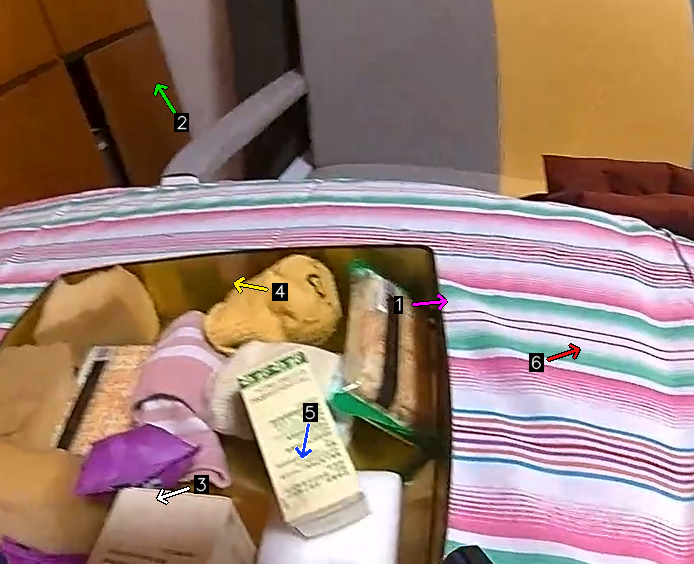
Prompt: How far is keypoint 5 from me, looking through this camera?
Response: Along the camera's viewing axis, keypoint 5 is 0.181 m out.

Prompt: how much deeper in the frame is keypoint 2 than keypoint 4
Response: The offset in depth of keypoint 2 relative to keypoint 4 is 0.952 m.

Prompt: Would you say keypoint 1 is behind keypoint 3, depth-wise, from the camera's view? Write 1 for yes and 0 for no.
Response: 1

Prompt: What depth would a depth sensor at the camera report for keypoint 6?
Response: Keypoint 6 appears at a camera distance of 0.293 m.

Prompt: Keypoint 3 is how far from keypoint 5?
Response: Straight-line distance, keypoint 5 to keypoint 3: 0.058 m.

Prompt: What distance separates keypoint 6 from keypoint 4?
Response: Straight-line distance, keypoint 6 to keypoint 4: 0.222 m.

